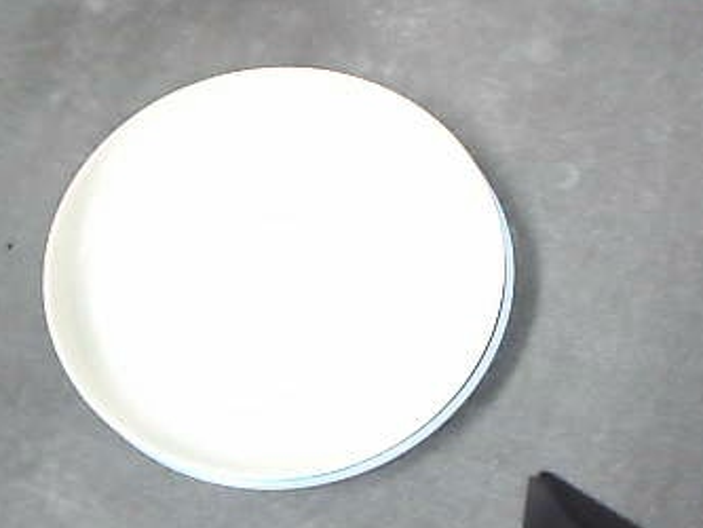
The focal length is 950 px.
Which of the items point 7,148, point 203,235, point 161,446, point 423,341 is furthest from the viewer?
point 7,148

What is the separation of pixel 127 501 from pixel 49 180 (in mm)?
183

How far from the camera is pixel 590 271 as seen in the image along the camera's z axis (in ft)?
1.427

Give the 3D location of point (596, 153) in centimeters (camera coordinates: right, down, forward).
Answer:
(11.4, -5.2, 46.6)

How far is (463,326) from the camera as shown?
413mm

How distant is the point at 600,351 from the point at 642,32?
0.179 meters

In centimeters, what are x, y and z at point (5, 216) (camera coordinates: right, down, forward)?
(-18.0, -2.5, 48.0)

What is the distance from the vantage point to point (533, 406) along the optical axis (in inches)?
15.96

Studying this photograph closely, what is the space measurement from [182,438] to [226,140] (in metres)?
0.154

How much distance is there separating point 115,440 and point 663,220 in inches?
10.37

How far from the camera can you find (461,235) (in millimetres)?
435

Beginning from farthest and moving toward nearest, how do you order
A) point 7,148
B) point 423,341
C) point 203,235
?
1. point 7,148
2. point 203,235
3. point 423,341

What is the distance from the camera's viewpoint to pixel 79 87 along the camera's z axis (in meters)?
0.521

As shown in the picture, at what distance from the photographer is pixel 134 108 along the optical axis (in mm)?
509

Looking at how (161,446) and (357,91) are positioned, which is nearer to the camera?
(161,446)

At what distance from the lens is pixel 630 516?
37.9 centimetres

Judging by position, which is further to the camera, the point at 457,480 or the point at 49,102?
the point at 49,102

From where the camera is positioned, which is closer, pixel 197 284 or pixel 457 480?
pixel 457 480

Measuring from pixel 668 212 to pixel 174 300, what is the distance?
0.226 meters

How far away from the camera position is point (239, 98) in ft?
1.566

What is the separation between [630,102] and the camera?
47.9 cm

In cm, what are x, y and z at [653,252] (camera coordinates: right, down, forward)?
(13.1, -0.5, 43.6)

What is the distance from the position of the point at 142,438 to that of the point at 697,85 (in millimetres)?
310
